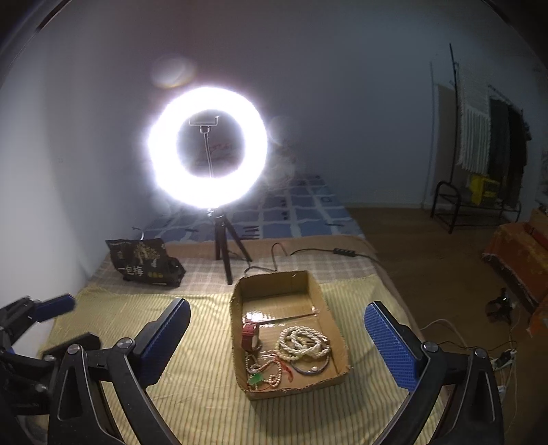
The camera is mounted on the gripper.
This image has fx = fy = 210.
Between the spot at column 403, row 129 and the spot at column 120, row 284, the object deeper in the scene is the spot at column 403, row 129.
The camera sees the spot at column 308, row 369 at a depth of 31.2 centimeters.
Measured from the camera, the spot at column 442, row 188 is 151.4 centimeters away.
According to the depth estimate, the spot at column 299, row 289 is 48.5 centimeters from the camera.
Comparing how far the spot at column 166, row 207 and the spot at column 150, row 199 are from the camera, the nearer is the spot at column 150, row 199.
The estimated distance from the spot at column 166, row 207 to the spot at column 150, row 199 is 17.7 centimeters.
